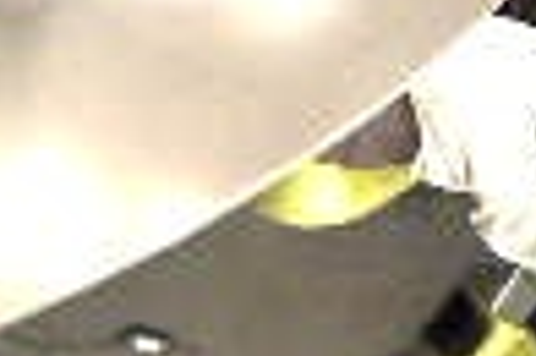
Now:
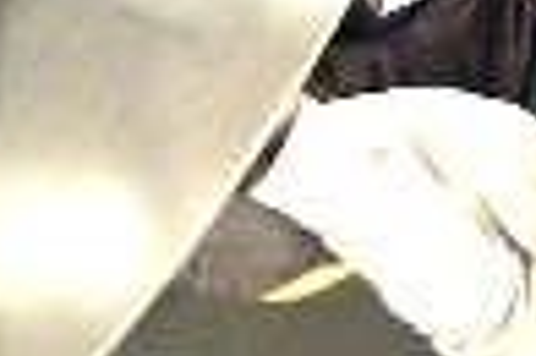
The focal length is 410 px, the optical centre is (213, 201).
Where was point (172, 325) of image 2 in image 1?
[154, 288]
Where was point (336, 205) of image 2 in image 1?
[445, 82]
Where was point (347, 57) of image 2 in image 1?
out of view
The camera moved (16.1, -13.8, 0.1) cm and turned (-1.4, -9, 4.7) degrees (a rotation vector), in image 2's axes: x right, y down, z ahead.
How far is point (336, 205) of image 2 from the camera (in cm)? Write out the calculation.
Match in image 1: (445, 82)
Lens distortion: too large to triangulate
Estimated depth ≈ 29.5 cm
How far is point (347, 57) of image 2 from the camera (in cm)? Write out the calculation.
Match in image 1: out of view, so can't triangulate
Estimated depth ≈ 34.5 cm
